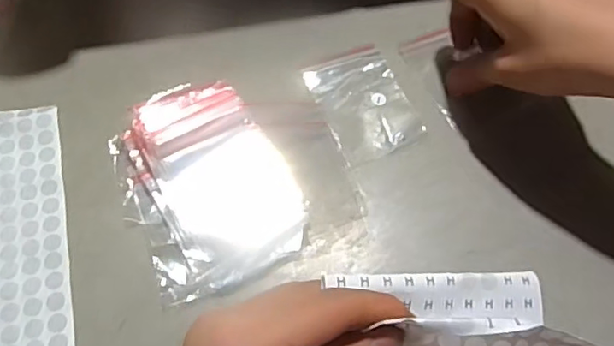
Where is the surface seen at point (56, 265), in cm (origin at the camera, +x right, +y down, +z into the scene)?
(-14.0, 5.2, 32.1)

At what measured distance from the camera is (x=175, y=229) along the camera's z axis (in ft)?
1.089

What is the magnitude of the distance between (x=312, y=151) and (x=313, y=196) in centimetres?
3.1

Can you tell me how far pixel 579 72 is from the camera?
0.968 ft

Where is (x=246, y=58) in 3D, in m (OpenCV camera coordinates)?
(-0.043, -0.081, 0.407)

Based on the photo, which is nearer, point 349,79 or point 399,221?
point 399,221

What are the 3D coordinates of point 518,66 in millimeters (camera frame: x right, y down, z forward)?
(117, -59, 316)

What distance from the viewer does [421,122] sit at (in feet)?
1.237

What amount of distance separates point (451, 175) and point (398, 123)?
0.157 ft

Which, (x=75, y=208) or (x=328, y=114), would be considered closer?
(x=75, y=208)

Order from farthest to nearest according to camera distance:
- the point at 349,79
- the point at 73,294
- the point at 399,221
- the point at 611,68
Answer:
the point at 349,79
the point at 399,221
the point at 73,294
the point at 611,68

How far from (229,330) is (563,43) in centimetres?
21.8

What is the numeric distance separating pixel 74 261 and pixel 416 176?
0.684 feet

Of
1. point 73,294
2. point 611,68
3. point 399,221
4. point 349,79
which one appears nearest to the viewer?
point 611,68

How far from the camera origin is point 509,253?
0.338m

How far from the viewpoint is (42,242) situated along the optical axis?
1.073ft

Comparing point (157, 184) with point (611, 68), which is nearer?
point (611, 68)

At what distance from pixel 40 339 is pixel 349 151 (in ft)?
0.674

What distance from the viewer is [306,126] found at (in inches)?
14.46

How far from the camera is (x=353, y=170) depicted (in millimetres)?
357

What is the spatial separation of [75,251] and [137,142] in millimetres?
73

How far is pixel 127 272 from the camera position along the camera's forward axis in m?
0.320

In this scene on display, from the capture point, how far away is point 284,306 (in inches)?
9.54
